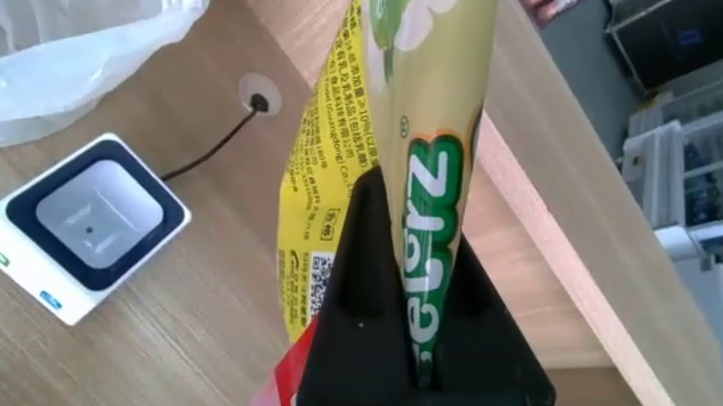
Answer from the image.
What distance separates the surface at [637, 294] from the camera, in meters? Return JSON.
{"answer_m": 0.409}
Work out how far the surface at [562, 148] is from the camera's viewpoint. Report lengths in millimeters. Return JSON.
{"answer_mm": 394}
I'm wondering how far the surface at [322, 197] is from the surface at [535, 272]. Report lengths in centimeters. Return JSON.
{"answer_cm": 51.0}
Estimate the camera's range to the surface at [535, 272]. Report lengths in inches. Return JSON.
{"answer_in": 22.1}
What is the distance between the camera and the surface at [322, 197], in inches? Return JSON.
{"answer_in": 4.7}
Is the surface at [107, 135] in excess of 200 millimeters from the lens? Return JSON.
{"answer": true}
